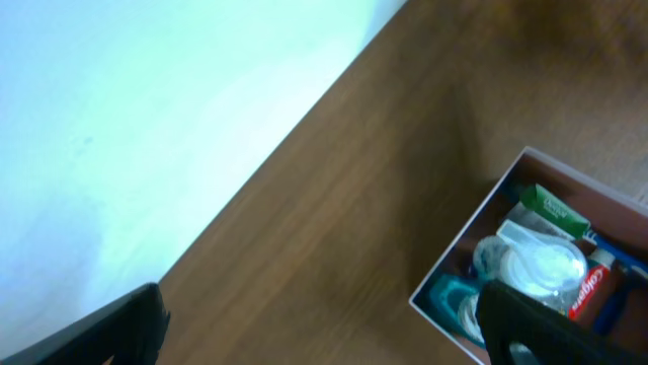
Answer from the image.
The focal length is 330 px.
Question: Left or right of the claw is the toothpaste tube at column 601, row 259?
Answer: Right.

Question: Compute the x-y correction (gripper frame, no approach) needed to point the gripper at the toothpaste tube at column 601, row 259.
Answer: Right 28.3 cm; down 14.3 cm.

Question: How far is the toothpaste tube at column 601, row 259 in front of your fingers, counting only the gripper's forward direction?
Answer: 19.4 cm.

